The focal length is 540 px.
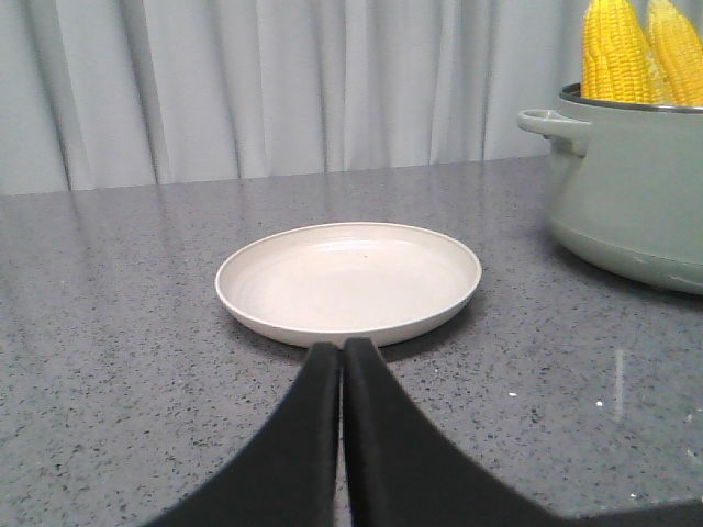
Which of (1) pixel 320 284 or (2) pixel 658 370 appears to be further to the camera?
(1) pixel 320 284

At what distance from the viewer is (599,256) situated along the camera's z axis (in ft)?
1.34

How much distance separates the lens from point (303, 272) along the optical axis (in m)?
0.45

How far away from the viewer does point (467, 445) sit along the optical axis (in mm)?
272

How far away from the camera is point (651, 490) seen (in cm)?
23.8

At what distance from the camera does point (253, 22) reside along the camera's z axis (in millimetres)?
748

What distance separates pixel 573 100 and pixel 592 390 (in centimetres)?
22.1

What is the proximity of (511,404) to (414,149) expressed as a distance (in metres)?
0.58

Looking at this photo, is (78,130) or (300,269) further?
(78,130)

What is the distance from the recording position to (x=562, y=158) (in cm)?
42.8

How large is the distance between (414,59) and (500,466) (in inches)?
25.29

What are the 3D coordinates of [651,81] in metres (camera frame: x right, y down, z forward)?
(0.255, -0.131, 0.452)

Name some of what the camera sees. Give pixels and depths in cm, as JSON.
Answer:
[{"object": "cobs", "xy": [638, 51], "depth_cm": 42.6}, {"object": "white plate", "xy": [349, 278], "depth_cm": 44.3}]

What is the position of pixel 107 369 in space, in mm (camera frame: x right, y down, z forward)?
(-146, 81, 350)

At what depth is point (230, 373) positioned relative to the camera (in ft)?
1.10

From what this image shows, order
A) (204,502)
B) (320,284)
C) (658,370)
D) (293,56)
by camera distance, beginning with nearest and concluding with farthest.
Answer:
(204,502)
(658,370)
(320,284)
(293,56)

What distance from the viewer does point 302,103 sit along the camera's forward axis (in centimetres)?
78.7
